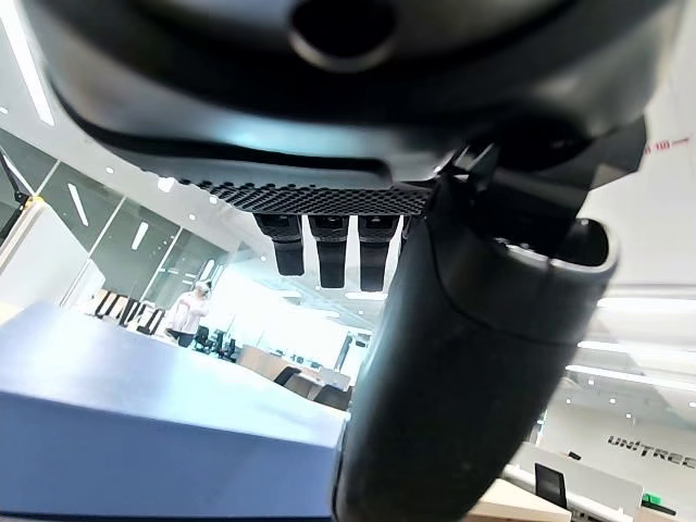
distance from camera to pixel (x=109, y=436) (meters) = 0.105
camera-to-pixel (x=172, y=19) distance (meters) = 0.039
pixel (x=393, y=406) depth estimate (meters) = 0.065
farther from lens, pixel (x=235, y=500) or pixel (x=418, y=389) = pixel (x=235, y=500)
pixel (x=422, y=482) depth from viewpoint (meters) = 0.072
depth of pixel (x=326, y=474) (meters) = 0.154
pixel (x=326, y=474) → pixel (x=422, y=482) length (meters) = 0.100
